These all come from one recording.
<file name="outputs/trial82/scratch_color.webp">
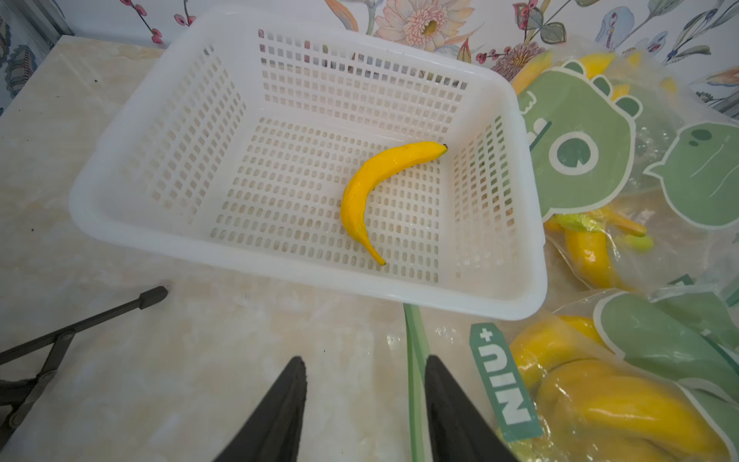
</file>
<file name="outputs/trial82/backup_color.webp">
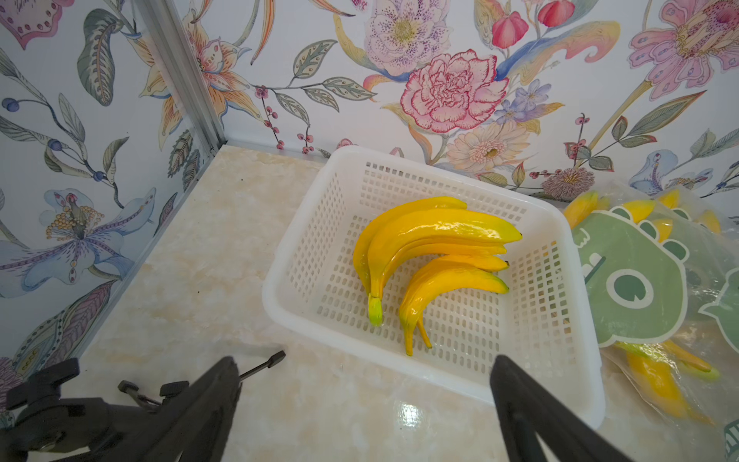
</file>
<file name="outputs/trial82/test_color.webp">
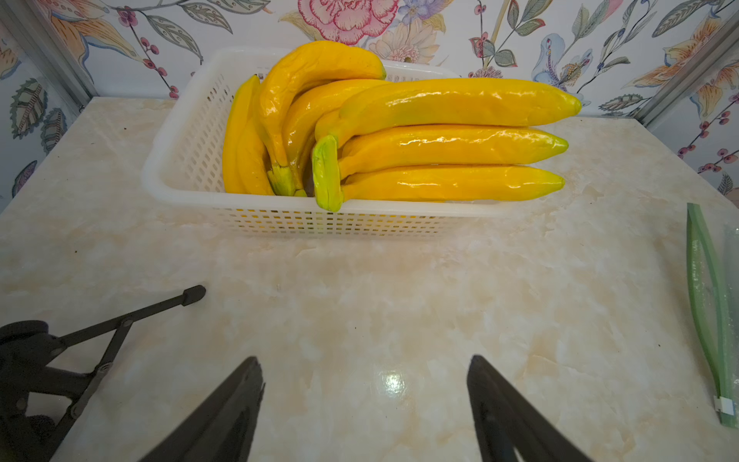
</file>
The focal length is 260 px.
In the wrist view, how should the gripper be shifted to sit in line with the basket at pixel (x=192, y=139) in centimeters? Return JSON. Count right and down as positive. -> {"right_cm": -17.7, "down_cm": -4.1}
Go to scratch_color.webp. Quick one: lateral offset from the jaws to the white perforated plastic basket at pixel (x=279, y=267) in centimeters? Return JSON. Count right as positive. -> {"right_cm": -5.9}
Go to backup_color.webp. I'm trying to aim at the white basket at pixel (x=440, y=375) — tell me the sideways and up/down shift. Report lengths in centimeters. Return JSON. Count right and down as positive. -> {"right_cm": 6.9, "down_cm": 13.9}
